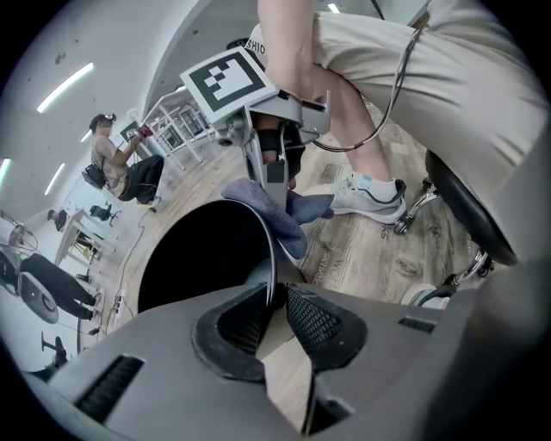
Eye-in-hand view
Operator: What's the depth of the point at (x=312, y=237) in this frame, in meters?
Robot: ~0.369 m.
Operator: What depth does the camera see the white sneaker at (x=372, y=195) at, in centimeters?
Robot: ~27.6 cm.
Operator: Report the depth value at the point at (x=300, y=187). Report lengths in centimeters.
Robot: ~50.8 cm.
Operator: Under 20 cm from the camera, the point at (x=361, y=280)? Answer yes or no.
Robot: No.
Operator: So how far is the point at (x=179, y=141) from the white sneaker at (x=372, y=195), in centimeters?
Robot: ~485.8 cm.
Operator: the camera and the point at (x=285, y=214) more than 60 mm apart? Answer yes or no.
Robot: Yes.
